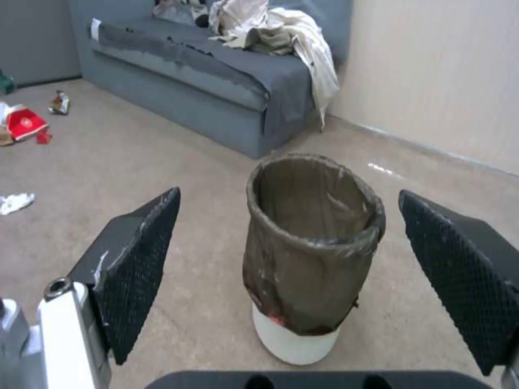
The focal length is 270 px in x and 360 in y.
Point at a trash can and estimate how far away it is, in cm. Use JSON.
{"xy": [318, 223], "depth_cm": 62.4}
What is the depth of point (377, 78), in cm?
150.3
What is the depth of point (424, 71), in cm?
138.4
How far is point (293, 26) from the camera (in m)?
1.33
